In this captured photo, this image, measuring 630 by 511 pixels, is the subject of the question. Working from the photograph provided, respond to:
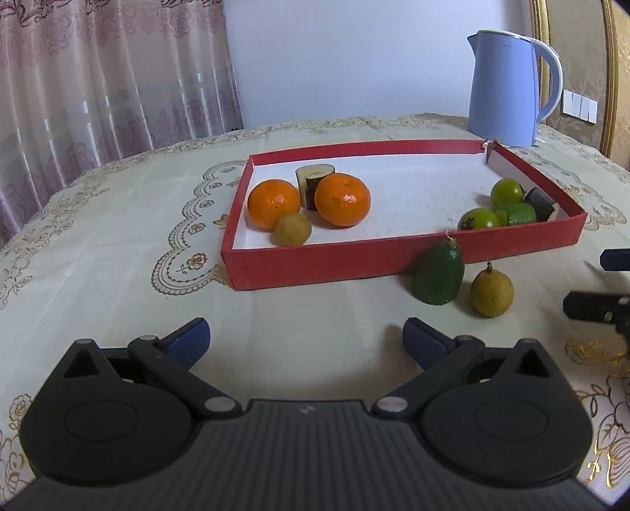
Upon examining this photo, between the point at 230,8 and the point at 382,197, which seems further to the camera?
the point at 230,8

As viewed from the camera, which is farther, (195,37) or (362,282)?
(195,37)

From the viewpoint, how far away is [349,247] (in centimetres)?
17.3

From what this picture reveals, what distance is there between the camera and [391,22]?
0.83 meters

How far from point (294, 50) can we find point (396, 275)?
116.9 cm

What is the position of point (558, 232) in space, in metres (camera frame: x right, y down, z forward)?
(0.212, -0.014, 0.180)

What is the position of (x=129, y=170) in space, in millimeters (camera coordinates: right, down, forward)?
(-338, -148, 471)

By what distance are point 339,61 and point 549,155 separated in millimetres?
885

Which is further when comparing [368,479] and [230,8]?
[230,8]

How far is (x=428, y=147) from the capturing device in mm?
329

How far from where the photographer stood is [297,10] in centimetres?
88.9

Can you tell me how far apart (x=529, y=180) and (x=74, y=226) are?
1.924 ft

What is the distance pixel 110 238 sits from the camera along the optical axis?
275mm

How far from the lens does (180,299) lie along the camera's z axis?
0.19 m

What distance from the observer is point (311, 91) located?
110.1 cm

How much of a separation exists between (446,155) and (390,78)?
0.87m

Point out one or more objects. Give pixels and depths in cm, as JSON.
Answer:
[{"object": "small yellow-brown round fruit", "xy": [492, 290], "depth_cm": 14.5}, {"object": "white floor", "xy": [321, 321], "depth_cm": 16.8}, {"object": "dark green oval fruit", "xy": [438, 278], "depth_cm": 16.0}, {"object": "table", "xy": [99, 252], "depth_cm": 25.3}]

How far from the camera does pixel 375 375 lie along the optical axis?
0.444 feet
